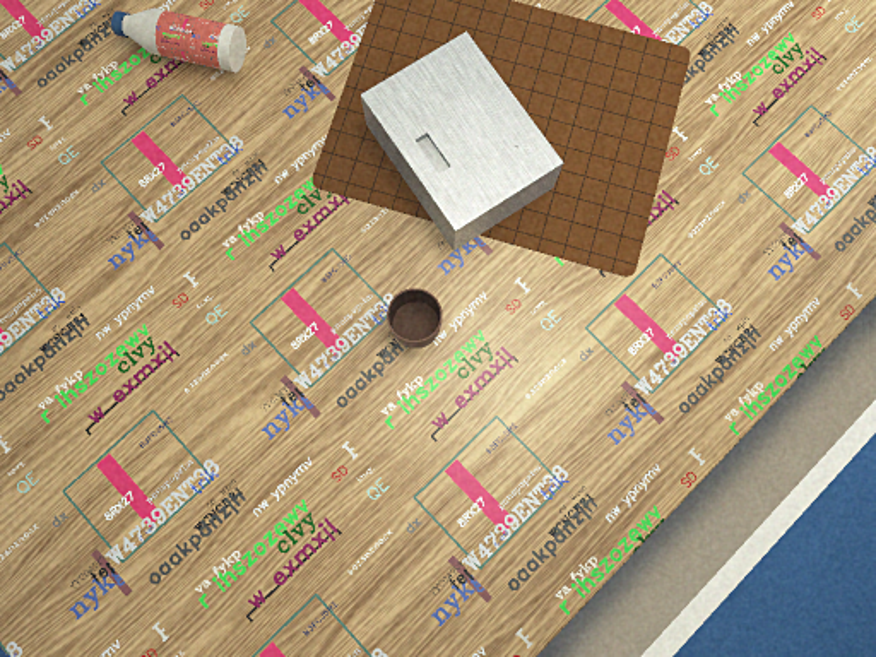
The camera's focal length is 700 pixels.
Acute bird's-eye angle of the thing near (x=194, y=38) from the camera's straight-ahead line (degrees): 77°
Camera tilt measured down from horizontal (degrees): 79°
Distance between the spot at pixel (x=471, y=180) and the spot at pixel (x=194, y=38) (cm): 39.8 centimeters
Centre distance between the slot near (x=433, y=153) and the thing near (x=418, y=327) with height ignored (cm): 19.1 centimeters
